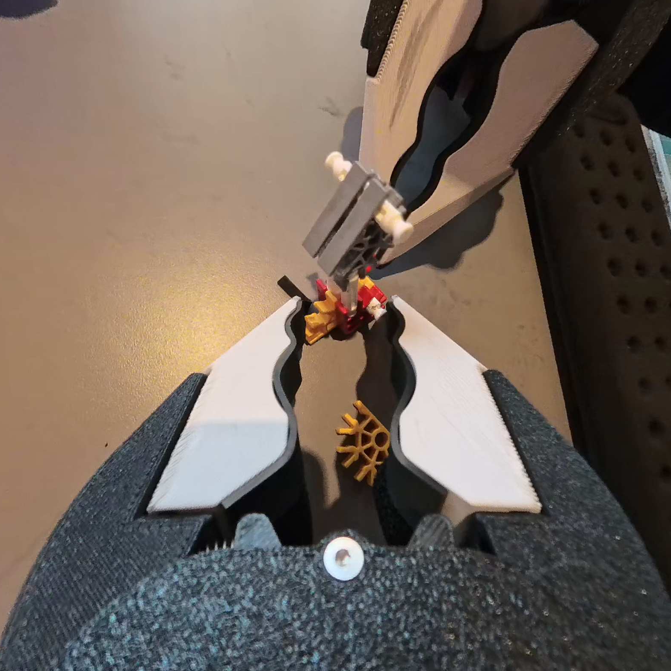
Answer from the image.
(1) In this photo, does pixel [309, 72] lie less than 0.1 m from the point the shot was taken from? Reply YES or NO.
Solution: NO
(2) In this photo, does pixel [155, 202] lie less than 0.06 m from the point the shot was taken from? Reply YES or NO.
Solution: NO
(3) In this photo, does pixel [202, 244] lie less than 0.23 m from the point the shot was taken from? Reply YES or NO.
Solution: YES
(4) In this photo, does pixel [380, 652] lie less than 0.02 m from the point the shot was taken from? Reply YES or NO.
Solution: NO
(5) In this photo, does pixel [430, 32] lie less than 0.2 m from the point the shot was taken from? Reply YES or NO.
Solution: YES
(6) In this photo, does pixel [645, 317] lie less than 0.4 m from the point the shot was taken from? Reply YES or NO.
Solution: YES
